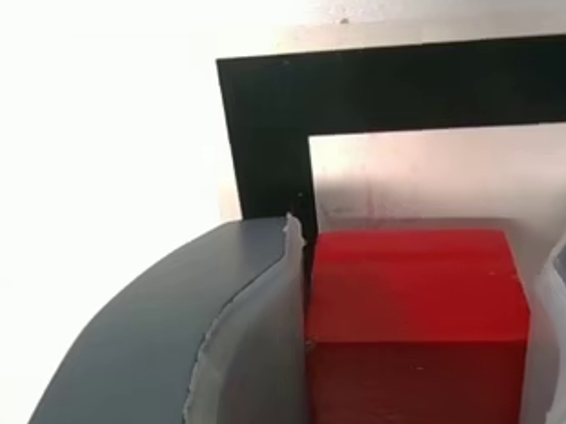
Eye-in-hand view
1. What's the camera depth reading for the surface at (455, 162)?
The camera is separated from the surface at (455, 162) by 15.7 centimetres.
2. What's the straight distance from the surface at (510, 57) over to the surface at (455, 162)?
The estimated distance from the surface at (455, 162) to the surface at (510, 57) is 2.5 centimetres.
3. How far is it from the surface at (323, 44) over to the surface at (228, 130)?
distance from the surface at (323, 44) to the surface at (228, 130) is roughly 2.9 centimetres
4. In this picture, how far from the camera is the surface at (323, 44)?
The estimated depth of the surface at (323, 44) from the camera is 15.1 centimetres.
